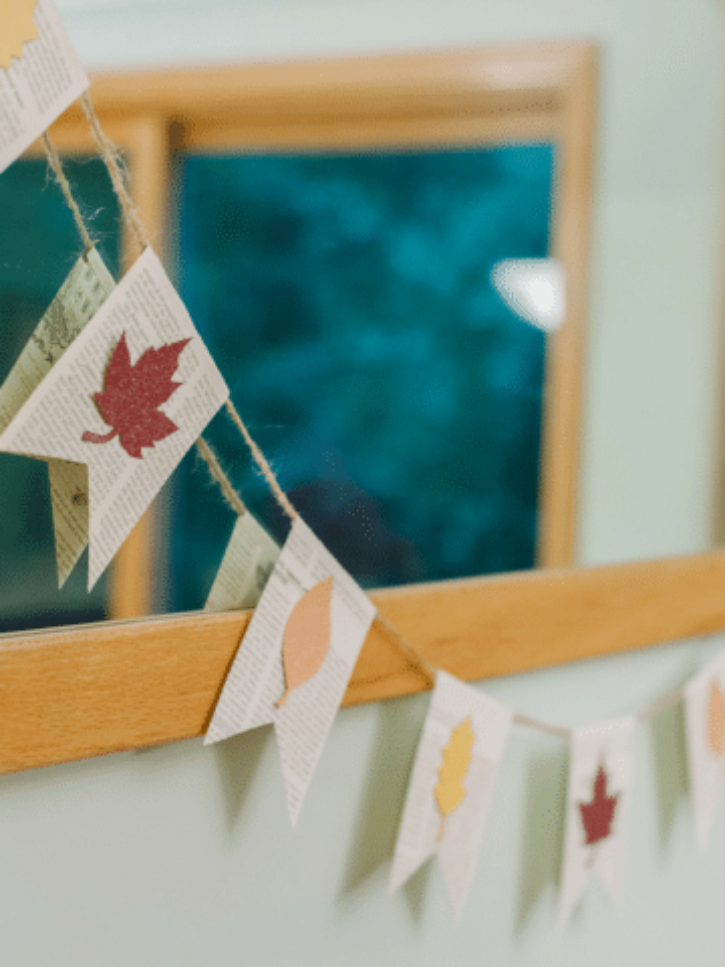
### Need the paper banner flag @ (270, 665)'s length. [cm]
15.6 centimetres

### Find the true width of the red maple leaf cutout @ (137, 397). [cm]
5.1 centimetres

